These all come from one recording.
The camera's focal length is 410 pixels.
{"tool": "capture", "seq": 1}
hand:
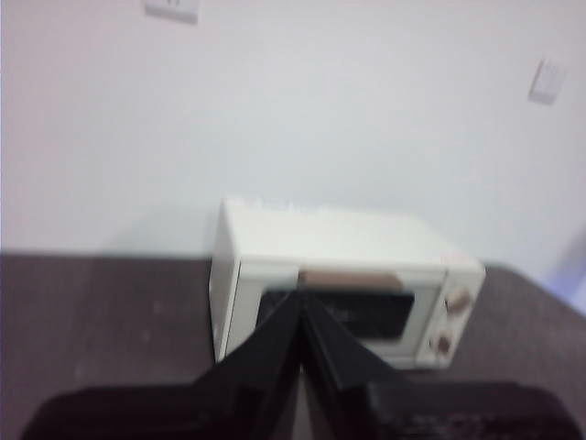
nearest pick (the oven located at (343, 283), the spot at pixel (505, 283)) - the oven located at (343, 283)
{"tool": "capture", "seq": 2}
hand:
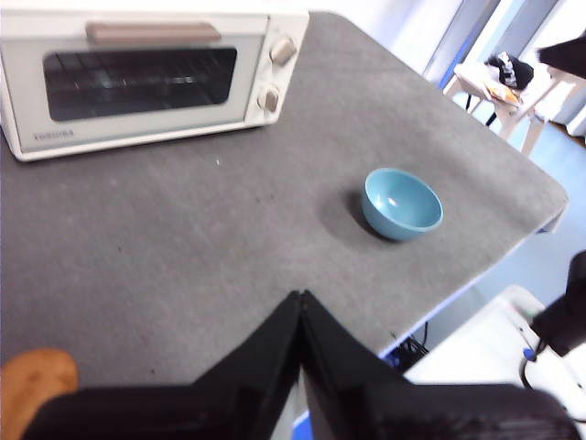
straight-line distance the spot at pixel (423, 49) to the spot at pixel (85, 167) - 1525 mm
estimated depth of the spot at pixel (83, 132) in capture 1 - 721 mm
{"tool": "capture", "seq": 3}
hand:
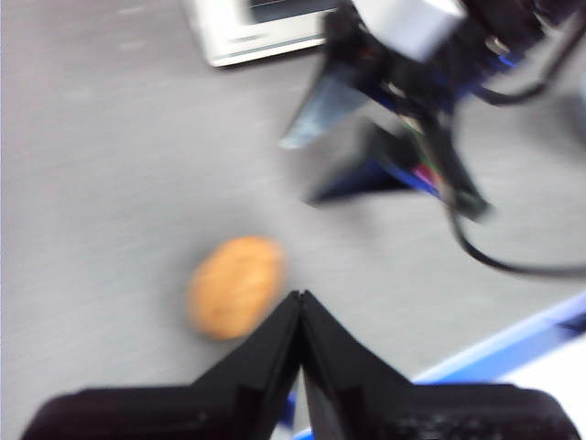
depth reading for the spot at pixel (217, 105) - 507 mm
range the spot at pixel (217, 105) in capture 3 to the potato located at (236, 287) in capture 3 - 269 mm
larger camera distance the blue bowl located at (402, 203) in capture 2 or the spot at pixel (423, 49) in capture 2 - the spot at pixel (423, 49) in capture 2
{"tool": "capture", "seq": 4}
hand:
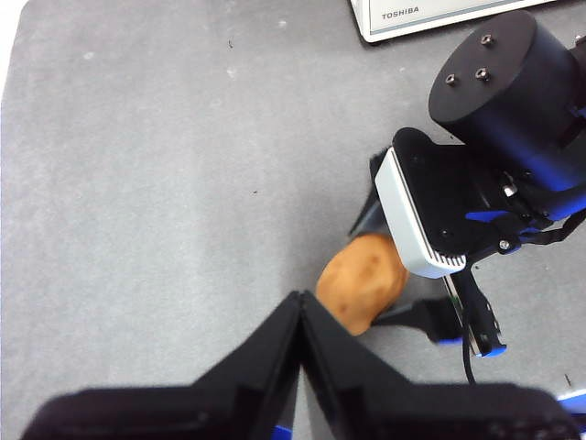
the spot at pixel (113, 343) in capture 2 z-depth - 397 mm
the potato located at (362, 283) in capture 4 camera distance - 283 mm
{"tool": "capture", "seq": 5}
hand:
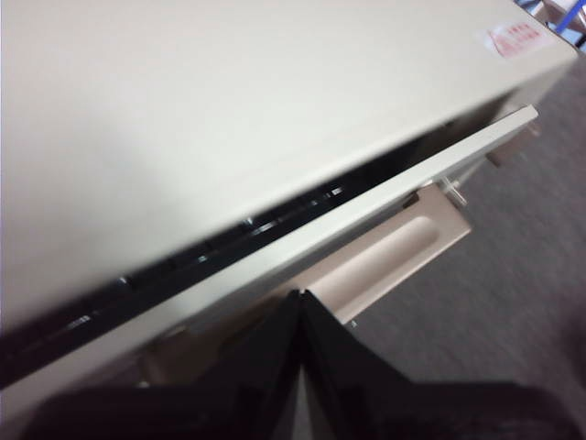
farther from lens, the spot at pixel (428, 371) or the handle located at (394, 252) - the spot at pixel (428, 371)
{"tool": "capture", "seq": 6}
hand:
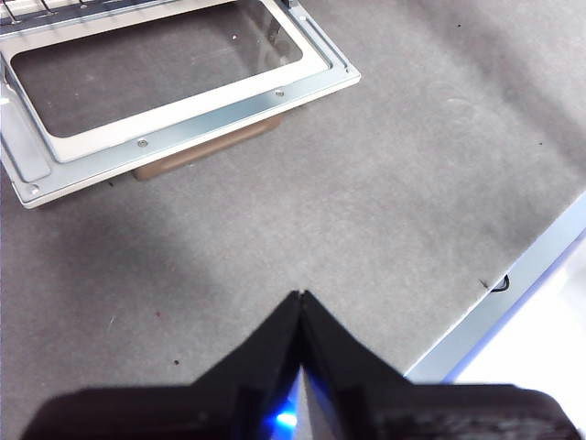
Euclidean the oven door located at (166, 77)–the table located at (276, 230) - 183 mm
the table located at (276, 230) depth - 353 mm
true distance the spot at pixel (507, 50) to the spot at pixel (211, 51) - 382 mm
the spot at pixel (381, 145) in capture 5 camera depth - 167 mm
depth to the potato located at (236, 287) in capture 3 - 327 mm
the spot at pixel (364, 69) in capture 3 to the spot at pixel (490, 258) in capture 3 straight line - 241 mm
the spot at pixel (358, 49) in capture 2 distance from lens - 1031 mm
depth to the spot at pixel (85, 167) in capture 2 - 527 mm
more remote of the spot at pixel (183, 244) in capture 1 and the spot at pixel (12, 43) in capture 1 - the spot at pixel (183, 244) in capture 1
